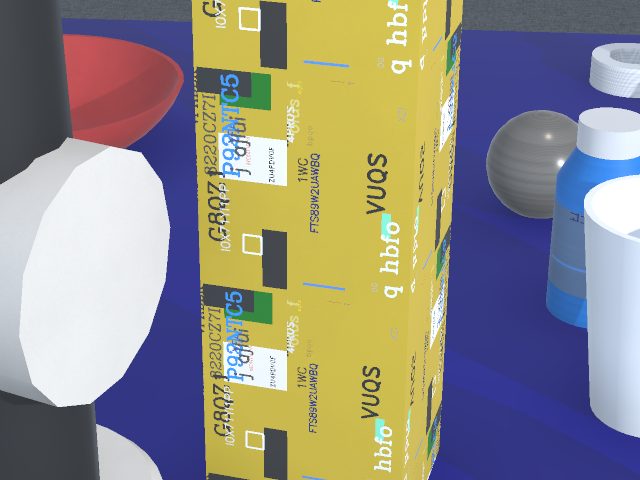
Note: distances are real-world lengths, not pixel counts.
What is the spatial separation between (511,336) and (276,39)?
26.1cm

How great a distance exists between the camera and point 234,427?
520mm

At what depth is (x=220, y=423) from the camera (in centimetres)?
52.1

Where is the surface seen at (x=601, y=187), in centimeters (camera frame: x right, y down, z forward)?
(11.3, -2.1, 59.6)

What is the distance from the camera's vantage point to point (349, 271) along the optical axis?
0.48 metres

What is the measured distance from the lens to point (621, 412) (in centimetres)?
59.5

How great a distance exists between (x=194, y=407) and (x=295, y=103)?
196 millimetres

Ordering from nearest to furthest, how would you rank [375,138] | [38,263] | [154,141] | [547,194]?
[38,263] → [375,138] → [547,194] → [154,141]

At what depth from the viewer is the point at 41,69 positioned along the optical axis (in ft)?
1.37

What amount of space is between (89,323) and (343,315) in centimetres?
8.9

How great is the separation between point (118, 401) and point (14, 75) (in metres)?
0.24

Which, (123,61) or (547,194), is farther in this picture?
(123,61)

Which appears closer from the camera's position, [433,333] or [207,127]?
[207,127]

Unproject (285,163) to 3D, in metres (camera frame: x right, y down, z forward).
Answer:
(-0.011, -0.024, 0.470)

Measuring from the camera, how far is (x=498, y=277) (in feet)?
2.37

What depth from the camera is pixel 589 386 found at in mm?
616

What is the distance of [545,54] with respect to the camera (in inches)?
40.13

